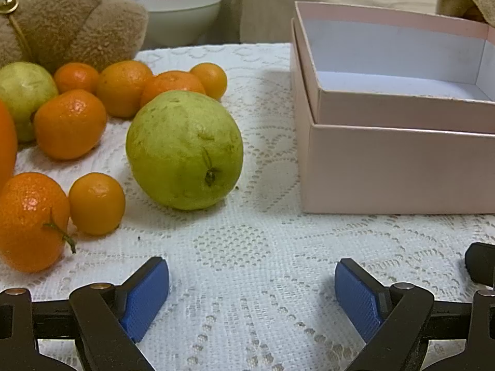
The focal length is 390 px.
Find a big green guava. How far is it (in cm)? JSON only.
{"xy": [185, 149], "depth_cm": 16.8}
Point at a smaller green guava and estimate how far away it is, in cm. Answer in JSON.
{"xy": [22, 88], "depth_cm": 22.9}
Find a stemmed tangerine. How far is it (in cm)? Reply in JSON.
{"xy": [28, 222], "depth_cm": 14.0}
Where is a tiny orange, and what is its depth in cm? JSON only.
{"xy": [97, 204], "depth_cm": 17.4}
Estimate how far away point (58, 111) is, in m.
0.219
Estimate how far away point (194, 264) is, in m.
0.170
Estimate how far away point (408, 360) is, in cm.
6.7
